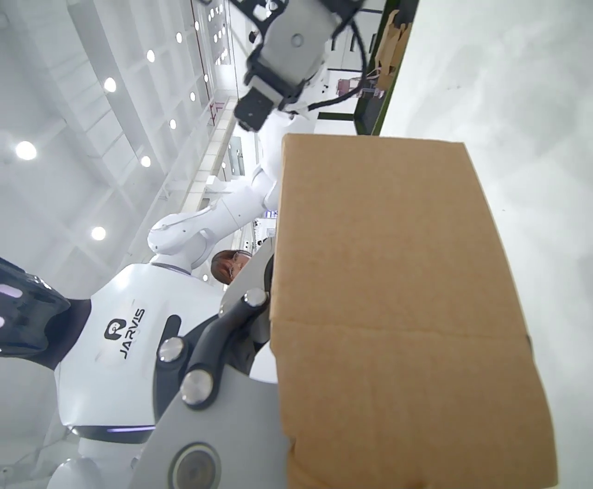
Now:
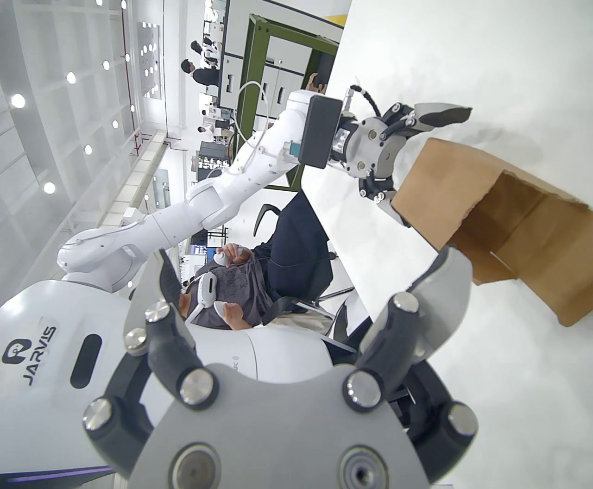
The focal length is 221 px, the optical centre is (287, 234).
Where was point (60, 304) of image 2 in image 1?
[148, 287]
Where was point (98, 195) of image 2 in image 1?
[184, 165]
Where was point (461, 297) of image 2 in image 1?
moved
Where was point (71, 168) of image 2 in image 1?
[161, 142]
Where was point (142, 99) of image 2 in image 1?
[214, 67]
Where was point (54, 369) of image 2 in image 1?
[143, 346]
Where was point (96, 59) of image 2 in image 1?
[169, 32]
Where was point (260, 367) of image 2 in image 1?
hidden
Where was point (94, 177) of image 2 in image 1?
[180, 149]
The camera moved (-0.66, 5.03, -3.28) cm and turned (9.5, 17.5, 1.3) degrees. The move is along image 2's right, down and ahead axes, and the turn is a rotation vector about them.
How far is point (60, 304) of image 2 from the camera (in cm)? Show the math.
In image 1: (148, 287)
Lens distortion: too large to triangulate
Depth by eye ≈ 29.9 cm
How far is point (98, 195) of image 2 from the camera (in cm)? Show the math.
In image 1: (184, 165)
Lens distortion: too large to triangulate
Depth by eye ≈ 511.3 cm
